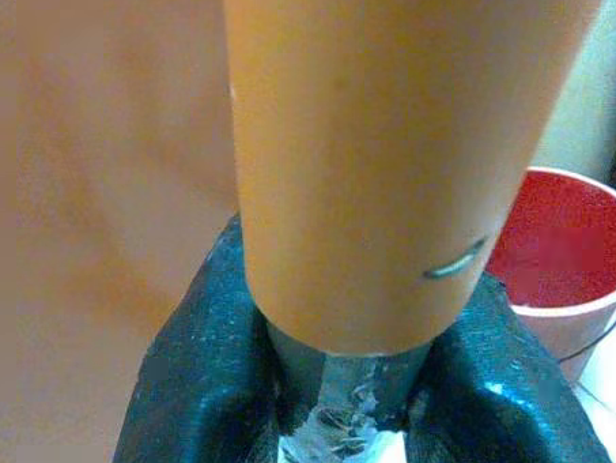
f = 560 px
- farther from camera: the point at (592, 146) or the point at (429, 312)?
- the point at (592, 146)
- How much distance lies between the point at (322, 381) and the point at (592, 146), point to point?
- approximately 102.4 cm
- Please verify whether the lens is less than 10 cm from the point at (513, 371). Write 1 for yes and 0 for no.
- 1
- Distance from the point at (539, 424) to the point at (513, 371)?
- approximately 0.6 cm
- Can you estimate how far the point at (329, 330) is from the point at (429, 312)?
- approximately 1.1 cm
